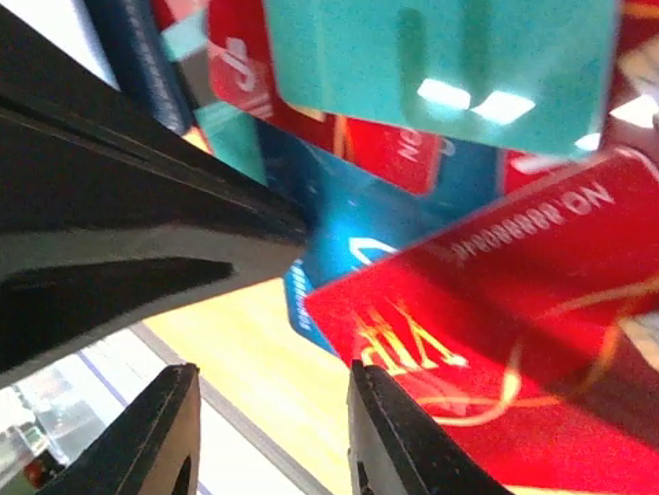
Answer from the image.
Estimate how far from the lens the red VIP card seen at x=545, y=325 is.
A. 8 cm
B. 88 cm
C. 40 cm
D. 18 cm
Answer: A
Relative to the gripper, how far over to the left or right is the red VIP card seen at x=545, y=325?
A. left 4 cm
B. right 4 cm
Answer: B
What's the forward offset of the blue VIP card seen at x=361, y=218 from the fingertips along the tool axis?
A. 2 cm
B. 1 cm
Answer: A
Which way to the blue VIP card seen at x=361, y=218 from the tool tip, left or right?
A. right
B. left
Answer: A
